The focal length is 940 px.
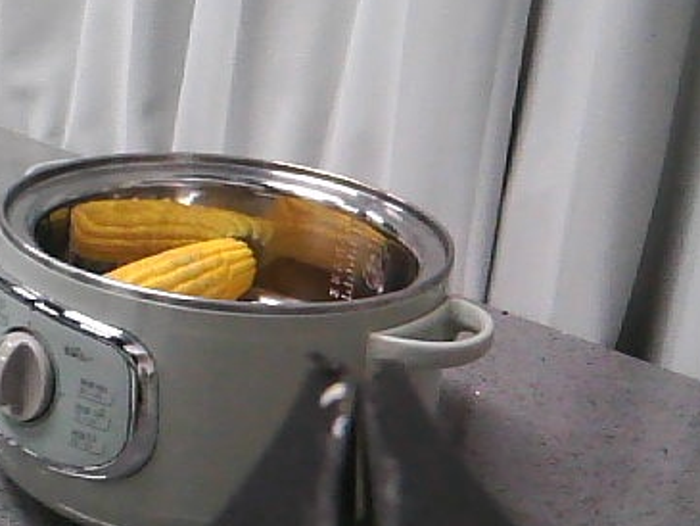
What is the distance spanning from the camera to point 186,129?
98.5cm

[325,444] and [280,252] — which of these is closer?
[325,444]

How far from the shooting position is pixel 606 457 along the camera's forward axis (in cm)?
60.2

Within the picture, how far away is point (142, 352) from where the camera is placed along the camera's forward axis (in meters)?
0.407

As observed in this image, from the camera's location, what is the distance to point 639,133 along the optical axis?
2.381 feet

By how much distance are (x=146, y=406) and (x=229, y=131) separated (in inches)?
22.32

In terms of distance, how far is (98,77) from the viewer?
3.430 ft

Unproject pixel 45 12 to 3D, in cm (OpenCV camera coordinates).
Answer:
(-36.3, -29.7, 110.3)

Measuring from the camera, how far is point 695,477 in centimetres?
59.6

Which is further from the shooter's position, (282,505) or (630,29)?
(630,29)

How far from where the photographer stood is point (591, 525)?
0.532m

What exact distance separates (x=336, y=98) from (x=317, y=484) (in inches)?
32.61

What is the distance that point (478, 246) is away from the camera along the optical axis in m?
0.817

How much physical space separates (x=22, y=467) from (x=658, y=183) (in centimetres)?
52.6

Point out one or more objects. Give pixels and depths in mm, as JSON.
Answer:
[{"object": "pot", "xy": [204, 379], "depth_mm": 405}, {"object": "yellow corn", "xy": [188, 267], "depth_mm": 520}]

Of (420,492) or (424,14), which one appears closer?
(420,492)

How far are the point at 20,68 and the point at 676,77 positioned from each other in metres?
0.777

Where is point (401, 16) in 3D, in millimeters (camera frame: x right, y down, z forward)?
(45, -215, 805)
